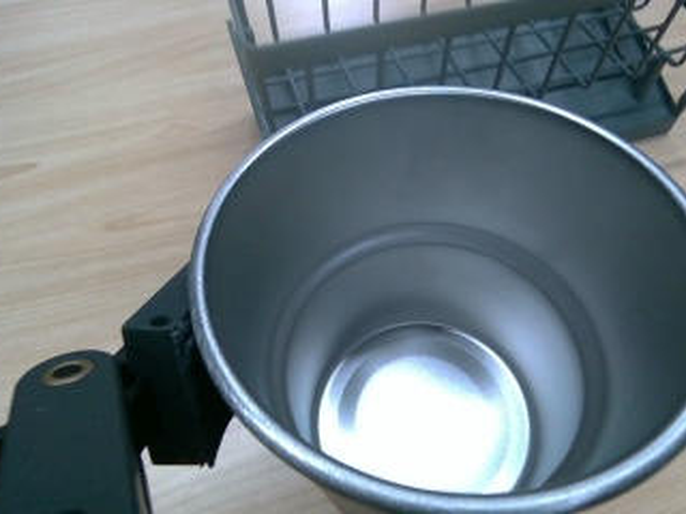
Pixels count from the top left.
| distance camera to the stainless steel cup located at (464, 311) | 0.129 m. |
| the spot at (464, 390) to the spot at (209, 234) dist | 0.080 m. |
